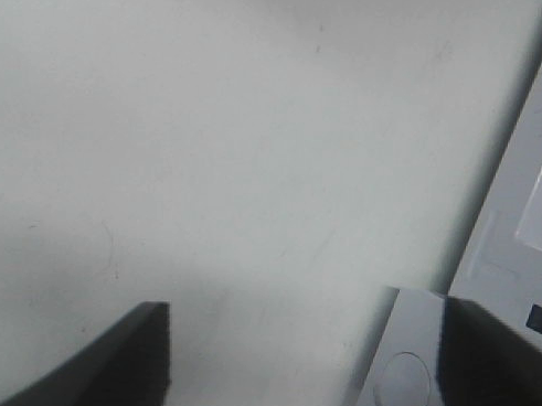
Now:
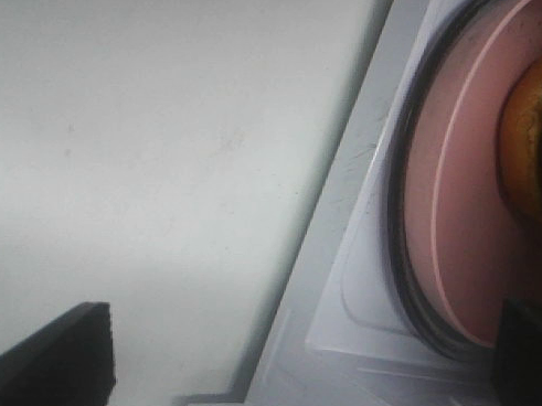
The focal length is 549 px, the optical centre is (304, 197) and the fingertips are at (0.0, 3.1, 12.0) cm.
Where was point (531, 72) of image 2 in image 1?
out of view
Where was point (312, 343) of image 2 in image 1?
[521, 238]
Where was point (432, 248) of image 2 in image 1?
out of view
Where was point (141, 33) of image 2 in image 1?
out of view
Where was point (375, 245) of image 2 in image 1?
out of view
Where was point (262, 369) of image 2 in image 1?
[467, 262]
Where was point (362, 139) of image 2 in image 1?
out of view
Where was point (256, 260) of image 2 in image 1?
[457, 171]
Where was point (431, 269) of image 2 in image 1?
out of view
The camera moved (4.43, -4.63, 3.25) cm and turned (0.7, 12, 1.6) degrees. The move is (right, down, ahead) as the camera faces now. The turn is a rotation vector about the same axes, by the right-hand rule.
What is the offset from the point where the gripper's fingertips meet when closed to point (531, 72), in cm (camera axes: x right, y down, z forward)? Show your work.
Same point in image 1: out of view, so can't triangulate
Estimated depth ≈ 31.2 cm
Right of the camera ≈ 12.7 cm
Down from the camera ≈ -7.1 cm
From the fingertips = (right, down, depth) − fingertips = (12.7, -7.1, 31.2) − (0.0, 3.1, 12.0) = (12.7, -10.2, 19.2) cm
Is that point where the fingertips would close? no
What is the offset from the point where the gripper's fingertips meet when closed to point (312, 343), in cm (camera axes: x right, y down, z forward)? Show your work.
Same point in image 1: (521, 238)
Lens distortion: small
Corrected for the turn = (521, 238) rotated by (-0.7, -12, -1.6) degrees = (398, 238)
Shift in y = 238 − 343 = -105 px
Pixels from centre = 238 − 197 = 41 px
Depth = (focal length × move down − pixels from centre × move ahead) / shift = (549 × (-4.63) − 41 × 3.25) / (-105) = (-2541.87 − 133.25) / (-105) = -2675.12 / (-105) = 25.5 cm
Right of the camera = (x − centre x) × depth / focal length = (312 − 304) × 25.5 / 549 = 0.4 cm
Down from the camera = (y − centre y) × depth / focal length = (343 − 197) × 25.5 / 549 = 6.8 cm
From the fingertips = (right, down, depth) − fingertips = (0.4, 6.8, 25.5) − (0.0, 3.1, 12.0) = (0.4, 3.7, 13.5) cm
Is that point where the fingertips would close? no
